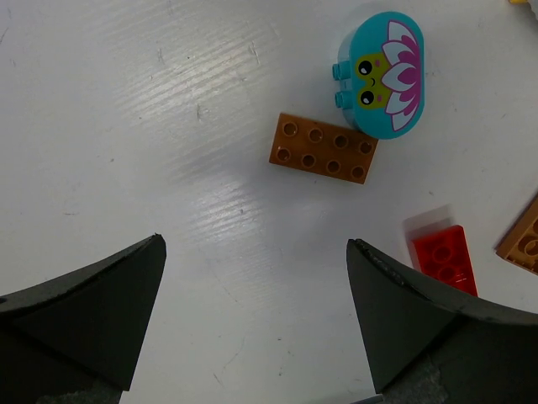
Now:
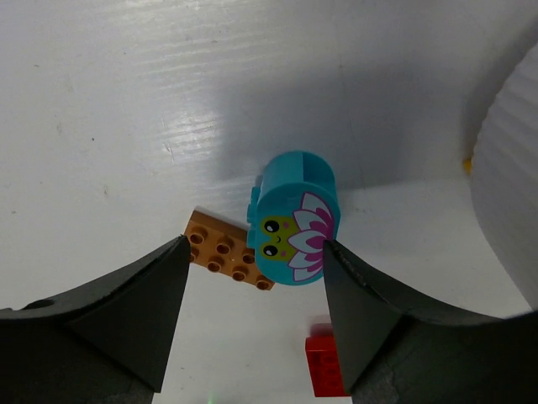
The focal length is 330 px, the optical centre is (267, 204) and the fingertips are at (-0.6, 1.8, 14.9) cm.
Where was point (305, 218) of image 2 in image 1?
[394, 50]
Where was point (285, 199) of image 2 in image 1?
[373, 34]
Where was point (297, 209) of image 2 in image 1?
[385, 42]
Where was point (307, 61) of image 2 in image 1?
out of view
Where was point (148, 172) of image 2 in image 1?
[237, 80]
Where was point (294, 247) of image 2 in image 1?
[388, 88]
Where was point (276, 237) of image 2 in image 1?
[371, 80]
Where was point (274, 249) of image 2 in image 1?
[370, 95]
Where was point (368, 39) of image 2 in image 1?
out of view
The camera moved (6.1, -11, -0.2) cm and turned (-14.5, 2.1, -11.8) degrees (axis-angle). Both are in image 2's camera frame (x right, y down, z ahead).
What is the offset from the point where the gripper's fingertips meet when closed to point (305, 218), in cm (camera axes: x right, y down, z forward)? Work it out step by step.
In image 1: (394, 50)
Lens distortion: small
With the camera's turn undone = (394, 50) rotated by (14.5, -2.1, 11.8) degrees = (441, -29)
Shift in y = -29 − 218 = -247 px
Pixels from centre = -29 − 204 = -233 px
Depth = (focal length × move down − pixels from centre × move ahead) ÷ shift = (330 × (-11) − (-233) × (-0.2)) ÷ (-247) = (-3630 − 46.6) ÷ (-247) = -3676.6 ÷ (-247) = 14.9 cm
Right of the camera = (x − centre x) × depth ÷ focal length = (305 − 267) × 14.9 ÷ 330 = 1.7 cm
Down from the camera = (y − centre y) × depth ÷ focal length = (218 − 204) × 14.9 ÷ 330 = 0.6 cm
Offset = (right, down, depth) − fingertips = (1.7, 0.6, 14.9) − (-0.6, 1.8, 14.9) = (2.3, -1.2, 0.0) cm
If I closed now, would that point be between the fingertips? maybe
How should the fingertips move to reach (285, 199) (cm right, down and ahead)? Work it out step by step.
In image 1: (373, 34)
Lens distortion: small
With the camera's turn undone = (373, 34) rotated by (14.5, -2.1, 11.8) degrees = (424, -55)
Shift in y = -55 − 199 = -254 px
Pixels from centre = -55 − 204 = -259 px
Depth = (focal length × move down − pixels from centre × move ahead) ÷ shift = (330 × (-11) − (-259) × (-0.2)) ÷ (-254) = (-3630 − 51.8) ÷ (-254) = -3681.8 ÷ (-254) = 14.5 cm
Right of the camera = (x − centre x) × depth ÷ focal length = (285 − 267) × 14.5 ÷ 330 = 0.8 cm
Down from the camera = (y − centre y) × depth ÷ focal length = (199 − 204) × 14.5 ÷ 330 = -0.2 cm
Offset = (right, down, depth) − fingertips = (0.8, -0.2, 14.5) − (-0.6, 1.8, 14.9) = (1.4, -2.0, -0.4) cm
If I closed now, would that point be between the fingertips? maybe
